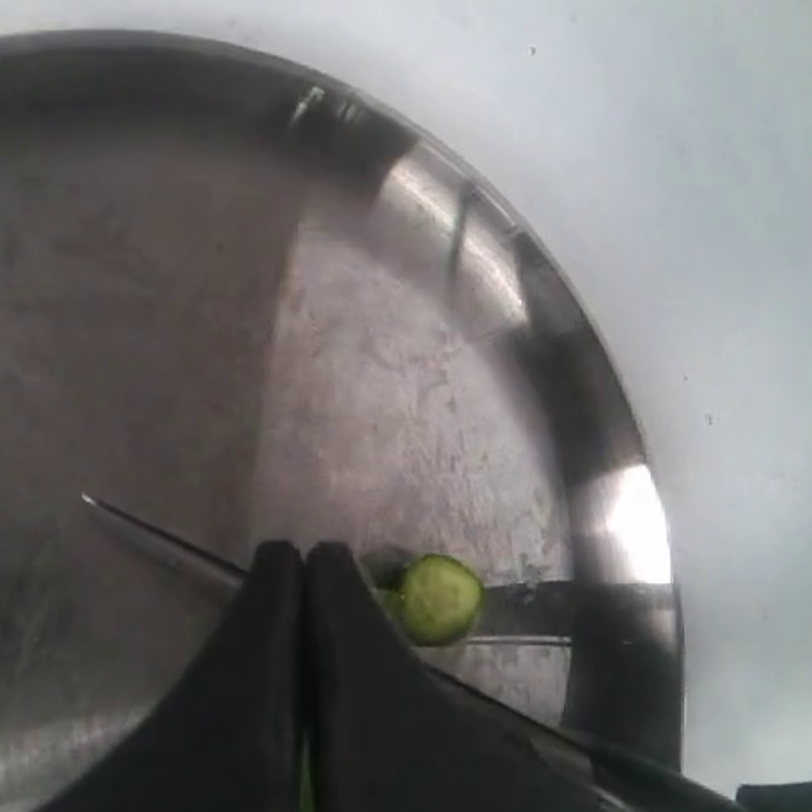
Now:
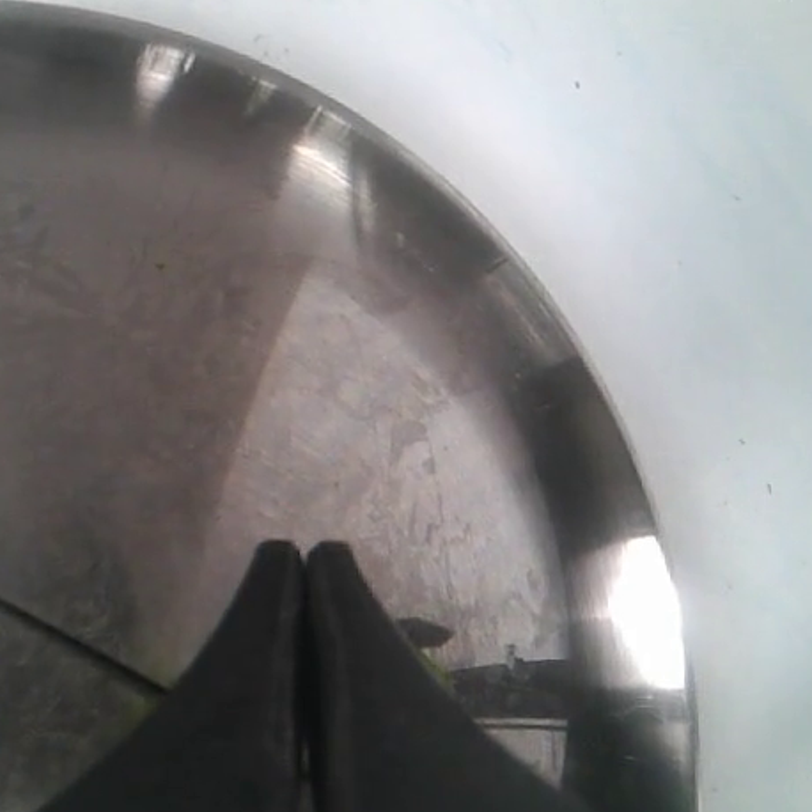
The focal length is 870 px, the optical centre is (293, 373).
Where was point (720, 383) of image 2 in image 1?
[669, 320]
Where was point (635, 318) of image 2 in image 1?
[592, 262]
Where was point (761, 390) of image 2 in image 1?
[706, 325]
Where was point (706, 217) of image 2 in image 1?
[658, 164]
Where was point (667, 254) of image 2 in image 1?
[622, 201]
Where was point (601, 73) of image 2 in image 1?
[561, 30]
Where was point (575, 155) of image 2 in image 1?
[537, 110]
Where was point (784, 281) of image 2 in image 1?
[729, 222]
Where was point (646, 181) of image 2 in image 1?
[602, 133]
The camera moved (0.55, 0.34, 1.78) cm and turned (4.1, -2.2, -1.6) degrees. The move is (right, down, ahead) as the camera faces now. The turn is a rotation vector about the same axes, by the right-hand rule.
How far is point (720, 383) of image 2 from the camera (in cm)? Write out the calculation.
Same point in image 1: (669, 320)
Lens distortion: small
Without the rotation = (669, 320) rotated by (-4.1, 2.2, 1.6) degrees = (709, 393)
Disparity in x = 709 − 720 = -11 px
Pixels from centre = 709 − 293 = 416 px
Depth = (focal length × move right − pixels from centre × move ahead) / disparity = (870 × 0.55 − 416 × 1.78) / (-11) = (478.5 − 740.48) / (-11) = -261.98 / (-11) = 23.8 cm
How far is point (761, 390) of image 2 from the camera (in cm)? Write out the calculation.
Same point in image 1: (706, 325)
Lens distortion: small
Without the rotation = (706, 325) rotated by (-4.1, 2.2, 1.6) degrees = (748, 399)
Disparity in x = 748 − 761 = -13 px
Pixels from centre = 748 − 293 = 455 px
Depth = (focal length × move right − pixels from centre × move ahead) / disparity = (870 × 0.55 − 455 × 1.78) / (-13) = (478.5 − 809.9) / (-13) = -331.4 / (-13) = 25.5 cm
